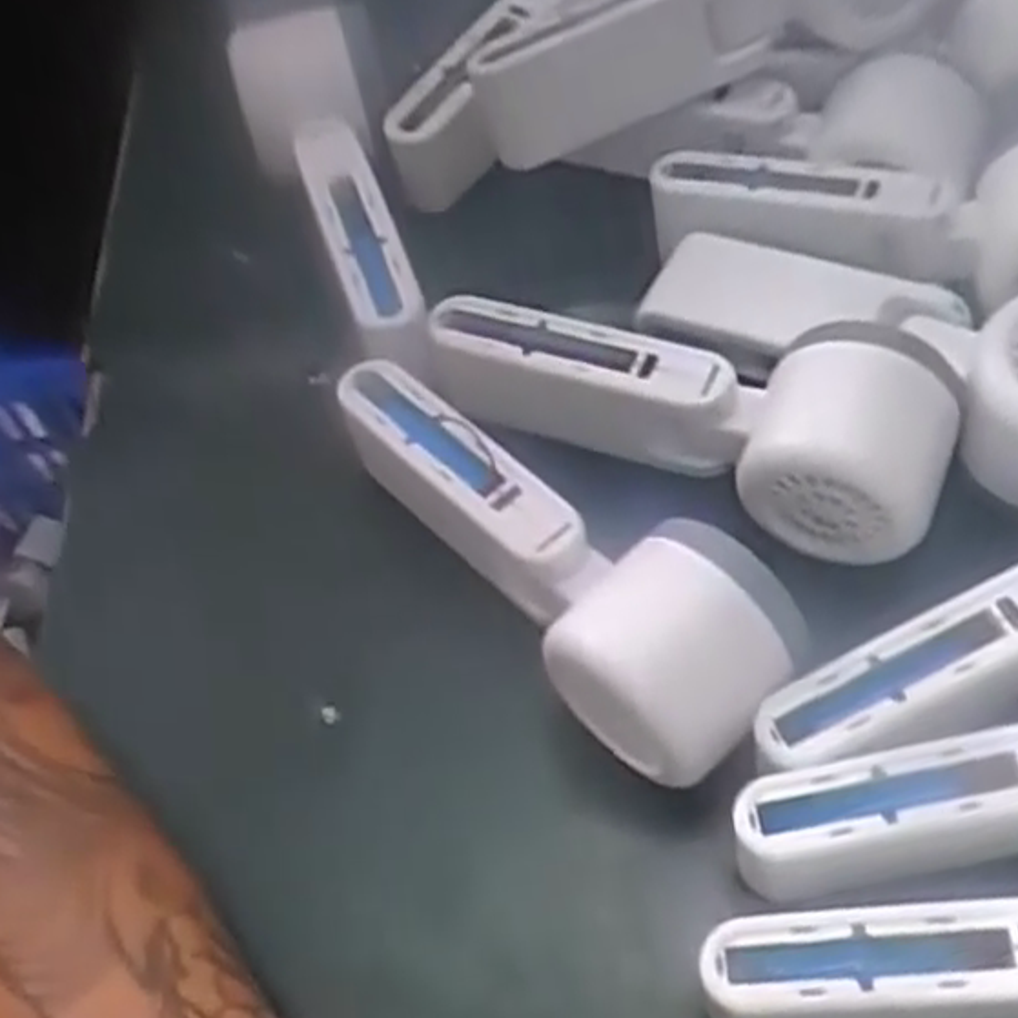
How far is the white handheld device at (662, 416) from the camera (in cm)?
37.5
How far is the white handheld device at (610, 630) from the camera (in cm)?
35.6
